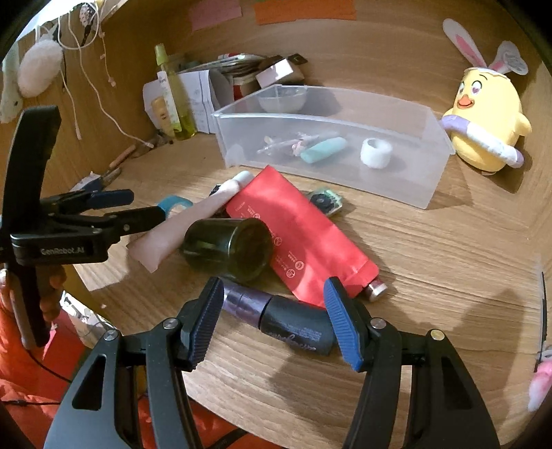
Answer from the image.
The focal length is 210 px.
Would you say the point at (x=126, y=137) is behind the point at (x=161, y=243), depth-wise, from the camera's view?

yes

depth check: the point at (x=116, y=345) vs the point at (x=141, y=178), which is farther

point at (x=141, y=178)

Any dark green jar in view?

yes

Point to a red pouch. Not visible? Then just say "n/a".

(x=304, y=235)

